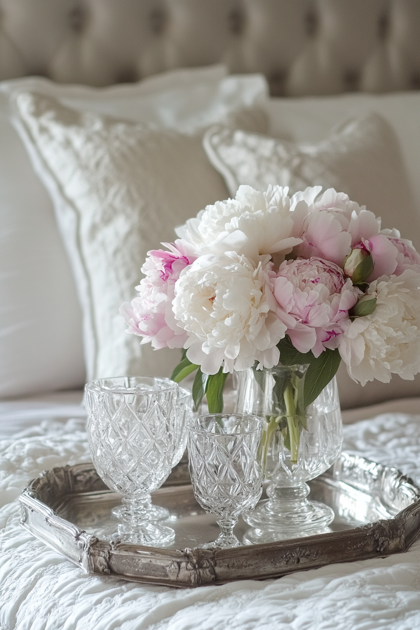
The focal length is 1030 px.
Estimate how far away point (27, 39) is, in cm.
226.5
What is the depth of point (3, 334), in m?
1.84
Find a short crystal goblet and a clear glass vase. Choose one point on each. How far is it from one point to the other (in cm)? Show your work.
Short crystal goblet: at (134, 447), depth ≈ 122.0 cm
Clear glass vase: at (291, 450), depth ≈ 122.7 cm
Difference in the image plane ≈ 18.6 cm
Depth difference = 122.7 - 122.0 = 0.7 cm
Straight-line distance = √(difference in the image plane² + depth difference²) = √(18.6² + 0.7²) = 18.6 cm
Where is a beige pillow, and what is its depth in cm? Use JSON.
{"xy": [115, 213], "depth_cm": 179.1}
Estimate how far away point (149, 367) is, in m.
1.69
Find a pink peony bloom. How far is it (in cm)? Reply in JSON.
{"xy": [159, 296], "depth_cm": 118.0}
